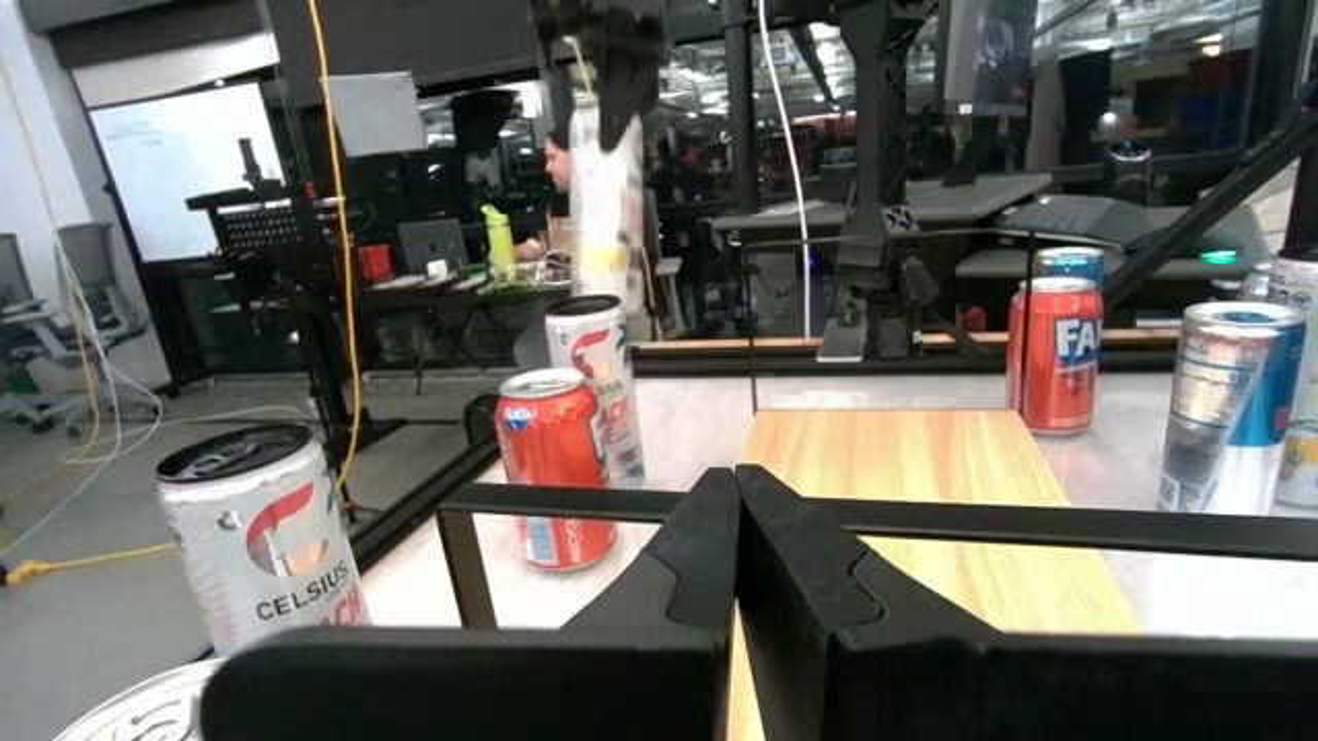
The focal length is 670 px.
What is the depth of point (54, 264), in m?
3.994
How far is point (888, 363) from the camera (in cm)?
74.6
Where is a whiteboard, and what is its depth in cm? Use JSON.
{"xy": [167, 136], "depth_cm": 384.2}
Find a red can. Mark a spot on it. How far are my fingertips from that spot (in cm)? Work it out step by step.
Where the fingertips would meet: at (727, 494), depth ≈ 11.0 cm
Red can: at (1055, 379), depth ≈ 52.9 cm
Ahead = object depth - fingertip depth = 52.9 - 11.0 = 41.9 cm
Right of the fingertips ≈ 30.2 cm
Down from the fingertips ≈ -1.8 cm
Straight-line distance = √(ahead² + right² + down²) = √(41.9² + 30.2² + (-1.8)²) = 51.7 cm
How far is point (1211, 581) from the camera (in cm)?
35.6
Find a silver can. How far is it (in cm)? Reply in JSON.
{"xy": [250, 503], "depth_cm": 23.2}
